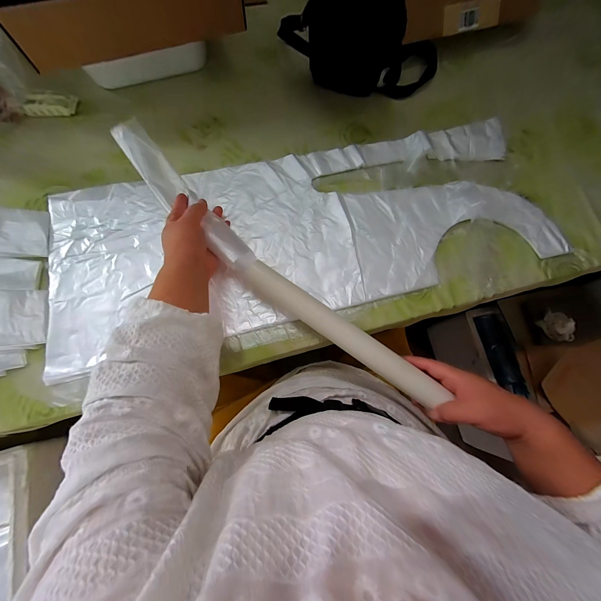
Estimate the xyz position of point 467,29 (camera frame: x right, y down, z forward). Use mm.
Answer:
(353, -574, 559)

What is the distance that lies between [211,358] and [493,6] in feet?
2.86

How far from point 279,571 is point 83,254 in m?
0.51

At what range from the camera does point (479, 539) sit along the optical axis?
0.587ft

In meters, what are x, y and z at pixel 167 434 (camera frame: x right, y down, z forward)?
(-0.121, 0.122, 0.240)

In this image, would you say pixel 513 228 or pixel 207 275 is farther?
pixel 513 228

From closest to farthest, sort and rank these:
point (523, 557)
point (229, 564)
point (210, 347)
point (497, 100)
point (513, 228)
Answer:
point (229, 564), point (523, 557), point (210, 347), point (513, 228), point (497, 100)

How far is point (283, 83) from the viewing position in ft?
1.84

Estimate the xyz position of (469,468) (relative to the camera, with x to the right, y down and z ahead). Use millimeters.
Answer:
(149, 148, 233)

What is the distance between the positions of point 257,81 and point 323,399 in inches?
25.44

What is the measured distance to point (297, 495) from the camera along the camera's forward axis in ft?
0.67

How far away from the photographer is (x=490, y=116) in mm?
533

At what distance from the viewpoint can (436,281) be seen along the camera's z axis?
445 millimetres

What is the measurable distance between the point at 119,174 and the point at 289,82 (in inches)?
15.51

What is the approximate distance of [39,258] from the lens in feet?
1.40

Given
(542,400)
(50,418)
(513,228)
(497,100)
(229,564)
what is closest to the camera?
(229,564)

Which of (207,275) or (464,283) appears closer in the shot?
(207,275)

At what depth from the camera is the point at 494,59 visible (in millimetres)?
557

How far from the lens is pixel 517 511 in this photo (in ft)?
0.67

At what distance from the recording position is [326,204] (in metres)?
0.48

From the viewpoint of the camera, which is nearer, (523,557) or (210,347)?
(523,557)

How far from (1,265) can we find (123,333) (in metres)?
0.30

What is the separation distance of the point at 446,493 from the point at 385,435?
0.239 ft
